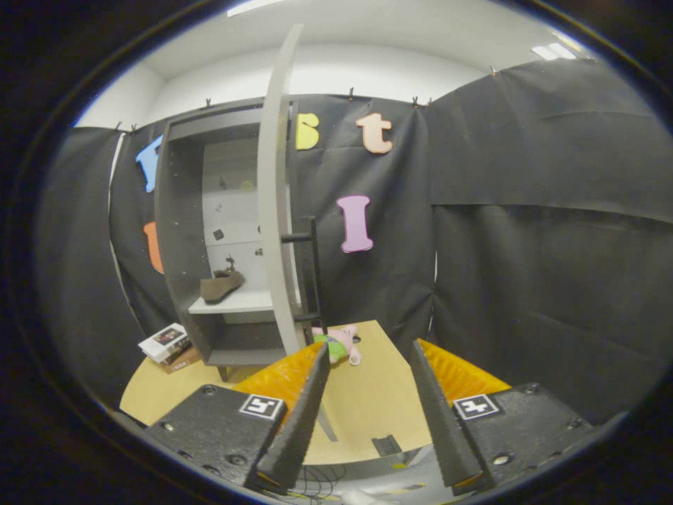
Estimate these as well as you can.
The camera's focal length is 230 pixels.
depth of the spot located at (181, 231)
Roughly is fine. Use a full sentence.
The spot located at (181, 231) is at a depth of 0.62 meters.
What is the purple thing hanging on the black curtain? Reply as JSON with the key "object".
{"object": "letter I"}
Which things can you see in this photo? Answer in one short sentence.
I can see a grey cabinet with an open door, a brown shoe, colourful letters on black curtains, a pink and green toy, boxes, a wooden table and a gripper.
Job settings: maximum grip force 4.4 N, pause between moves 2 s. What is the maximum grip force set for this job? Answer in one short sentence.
The maximum grip force is 4.4 N.
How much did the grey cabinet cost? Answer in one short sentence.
I can't tell the cabinet's price from a photo.
